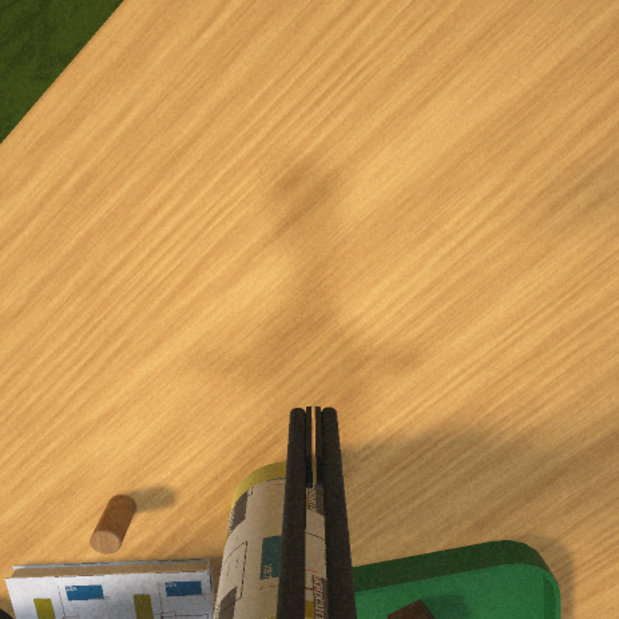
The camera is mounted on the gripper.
Which is closer to where the photo was taken from, the bottle at pixel (257, 584) or the cylinder at pixel (112, 524)? -> the bottle
Which is closer to where the photo was taken from, the tray at pixel (471, 615) or the point at (55, 362)? -> the point at (55, 362)
Which is closer to where the photo was taken from, the point at (99, 383) or the point at (471, 82)? -> the point at (471, 82)
Which is closer to where the photo was taken from, the point at (326, 214) or the point at (416, 528)? -> the point at (326, 214)
So how far is the cylinder at pixel (112, 524) from the bottle at pixel (257, 584)? -> about 4.3 inches
